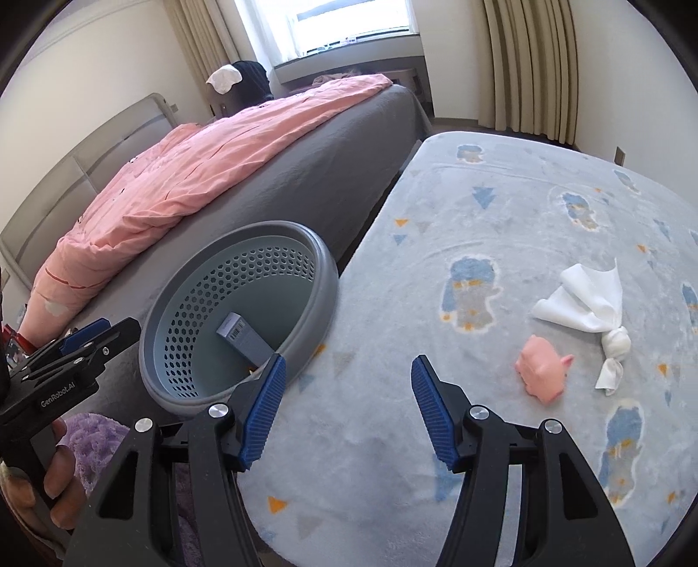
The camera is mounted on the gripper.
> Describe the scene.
A pink pig-shaped toy and a knotted white cloth or tissue lie on a pale, patterned fabric surface. To the left, a grey perforated basket holds a small box, and a bed with a pink cover stands behind it. Black gripper jaws with blue pads are in the foreground, and a hand holds another gripper at the left edge.
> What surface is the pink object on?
It is on a pale blue-grey fabric surface with triangles and cartoon-like patches.
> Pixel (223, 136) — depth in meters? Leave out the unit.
0.533
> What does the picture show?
A gripper's view of a bedroom, with a pink toy and a knotted white item on patterned fabric beside a grey basket.
